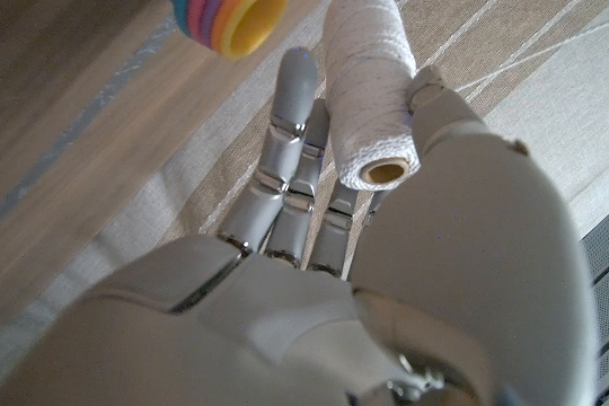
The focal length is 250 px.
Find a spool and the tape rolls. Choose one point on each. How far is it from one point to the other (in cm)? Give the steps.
Spool: pixel (368, 96), depth: about 11.2 cm
Tape rolls: pixel (234, 18), depth: about 12.5 cm
Difference across the image: about 7.8 cm
Depth difference = 12.5 - 11.2 = 1.3 cm
Distance = sqrt(difference across the image^2 + depth difference^2) = sqrt(7.8^2 + 1.3^2) = 7.9 cm
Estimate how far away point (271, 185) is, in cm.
10.6
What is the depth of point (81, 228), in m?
0.362
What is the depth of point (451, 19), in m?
0.467
